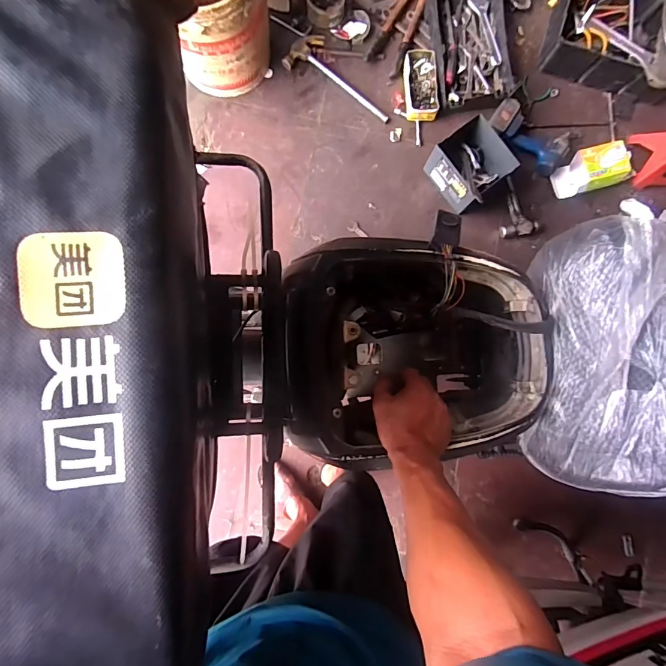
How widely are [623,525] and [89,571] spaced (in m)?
1.389

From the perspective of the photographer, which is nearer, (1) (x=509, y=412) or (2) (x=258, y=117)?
(1) (x=509, y=412)

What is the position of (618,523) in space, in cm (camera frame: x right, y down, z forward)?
(79.8, 53.1, 114.7)

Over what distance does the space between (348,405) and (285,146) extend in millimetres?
858

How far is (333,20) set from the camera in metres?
1.209

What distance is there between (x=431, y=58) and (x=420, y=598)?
139.4 centimetres

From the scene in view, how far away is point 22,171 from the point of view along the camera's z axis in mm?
207

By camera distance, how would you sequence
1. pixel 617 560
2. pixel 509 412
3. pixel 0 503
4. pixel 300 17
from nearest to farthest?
pixel 0 503 < pixel 509 412 < pixel 617 560 < pixel 300 17

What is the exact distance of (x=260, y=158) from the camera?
123.7 cm

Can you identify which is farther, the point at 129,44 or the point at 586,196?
the point at 586,196

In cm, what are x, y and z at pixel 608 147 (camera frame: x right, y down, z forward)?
(82.5, -55.7, 119.6)

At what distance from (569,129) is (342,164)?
0.737m

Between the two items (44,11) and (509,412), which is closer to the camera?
(44,11)

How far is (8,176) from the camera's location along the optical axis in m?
0.205

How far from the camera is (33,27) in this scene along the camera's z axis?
0.212 meters

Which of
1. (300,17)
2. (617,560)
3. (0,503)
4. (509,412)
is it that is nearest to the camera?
(0,503)

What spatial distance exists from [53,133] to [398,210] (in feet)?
3.639

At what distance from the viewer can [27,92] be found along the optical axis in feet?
0.694

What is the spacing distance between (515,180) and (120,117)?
125.0 centimetres

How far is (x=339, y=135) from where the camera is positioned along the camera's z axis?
1220 millimetres

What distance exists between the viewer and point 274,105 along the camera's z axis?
1.244 metres

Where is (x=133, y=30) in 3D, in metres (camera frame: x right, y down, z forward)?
(-0.109, -0.166, 0.223)

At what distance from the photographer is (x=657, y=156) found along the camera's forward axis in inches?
45.27
